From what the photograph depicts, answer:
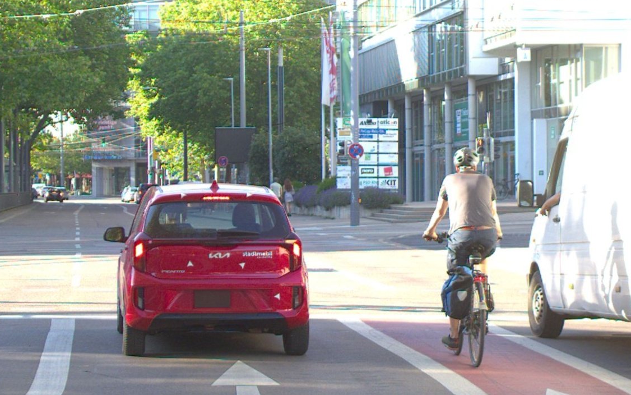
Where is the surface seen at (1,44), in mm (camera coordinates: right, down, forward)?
(-12092, -5846, 73934)

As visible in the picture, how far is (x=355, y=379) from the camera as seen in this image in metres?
14.9

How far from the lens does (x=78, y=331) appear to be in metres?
19.3

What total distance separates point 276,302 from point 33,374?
2.23 metres

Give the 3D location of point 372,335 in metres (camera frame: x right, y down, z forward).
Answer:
(0.57, 1.36, 19.10)

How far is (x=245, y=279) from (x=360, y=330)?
12.2 ft

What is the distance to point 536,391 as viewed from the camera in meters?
14.2

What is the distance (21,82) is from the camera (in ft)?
248

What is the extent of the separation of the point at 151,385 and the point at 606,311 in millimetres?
4660

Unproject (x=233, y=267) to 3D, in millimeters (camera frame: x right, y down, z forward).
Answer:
(-691, 589, 16207)

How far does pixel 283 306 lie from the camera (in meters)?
16.2

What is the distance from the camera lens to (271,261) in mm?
16242

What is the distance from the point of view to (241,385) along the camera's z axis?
1435 cm

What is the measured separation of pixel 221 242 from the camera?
1629cm

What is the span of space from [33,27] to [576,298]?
57885 millimetres

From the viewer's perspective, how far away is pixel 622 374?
15653 millimetres
